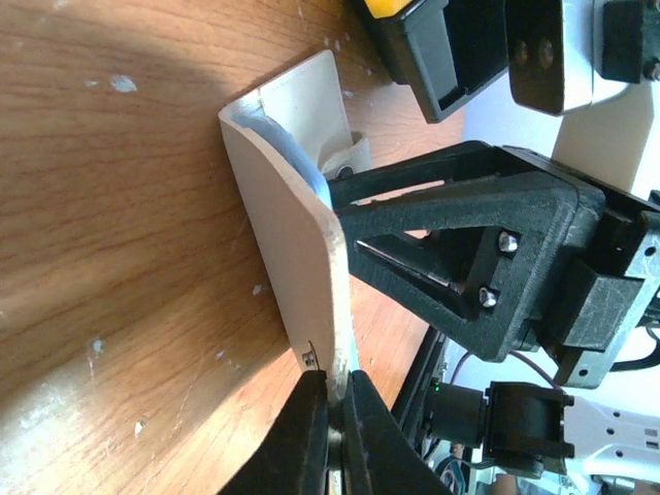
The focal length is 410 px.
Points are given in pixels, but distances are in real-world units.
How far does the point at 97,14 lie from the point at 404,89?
252 mm

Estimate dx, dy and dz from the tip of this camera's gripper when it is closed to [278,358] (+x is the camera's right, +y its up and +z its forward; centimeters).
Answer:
(-2.1, -1.0, 7.2)

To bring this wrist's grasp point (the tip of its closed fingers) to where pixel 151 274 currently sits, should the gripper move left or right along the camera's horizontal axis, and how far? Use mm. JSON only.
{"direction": "left", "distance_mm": 46}

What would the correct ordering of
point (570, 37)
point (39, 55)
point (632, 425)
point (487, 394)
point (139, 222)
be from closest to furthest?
point (39, 55) < point (139, 222) < point (570, 37) < point (632, 425) < point (487, 394)

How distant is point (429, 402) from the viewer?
1.459 ft

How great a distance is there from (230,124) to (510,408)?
0.414 metres

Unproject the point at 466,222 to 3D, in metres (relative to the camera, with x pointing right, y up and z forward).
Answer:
(0.044, 0.008, 0.127)

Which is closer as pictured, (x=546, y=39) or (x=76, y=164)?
(x=76, y=164)

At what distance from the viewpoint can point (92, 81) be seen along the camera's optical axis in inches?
3.33

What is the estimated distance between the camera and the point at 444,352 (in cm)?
57.6

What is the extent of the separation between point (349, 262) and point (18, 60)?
0.103 m

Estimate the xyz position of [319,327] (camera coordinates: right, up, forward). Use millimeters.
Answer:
(-2, -19, 98)

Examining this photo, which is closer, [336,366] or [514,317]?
[336,366]

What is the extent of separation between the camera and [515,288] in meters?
0.131

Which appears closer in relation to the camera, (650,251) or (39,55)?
(39,55)

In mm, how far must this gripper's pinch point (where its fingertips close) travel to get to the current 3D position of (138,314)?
52

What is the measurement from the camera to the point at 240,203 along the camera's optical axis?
0.134 meters

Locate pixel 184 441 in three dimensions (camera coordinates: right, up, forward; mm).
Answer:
(-43, -58, 119)

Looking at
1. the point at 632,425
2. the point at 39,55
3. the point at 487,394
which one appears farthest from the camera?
the point at 487,394

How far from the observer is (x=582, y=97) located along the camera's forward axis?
0.130 m

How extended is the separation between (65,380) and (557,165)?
0.550 feet

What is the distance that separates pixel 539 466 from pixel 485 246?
354 millimetres

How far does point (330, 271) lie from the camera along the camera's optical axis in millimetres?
82

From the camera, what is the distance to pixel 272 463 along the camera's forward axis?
0.056 metres

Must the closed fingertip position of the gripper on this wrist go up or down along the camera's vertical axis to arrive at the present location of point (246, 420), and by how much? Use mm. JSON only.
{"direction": "down", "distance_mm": 29}

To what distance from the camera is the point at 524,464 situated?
38.6 centimetres

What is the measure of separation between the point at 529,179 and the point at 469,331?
55 millimetres
